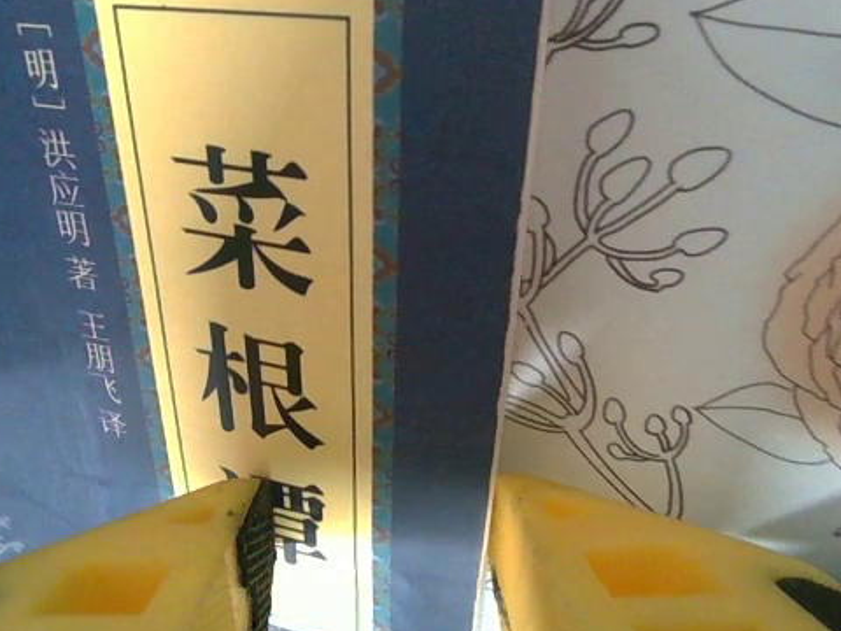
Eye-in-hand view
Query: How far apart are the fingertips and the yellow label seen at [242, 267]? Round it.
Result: 4 cm
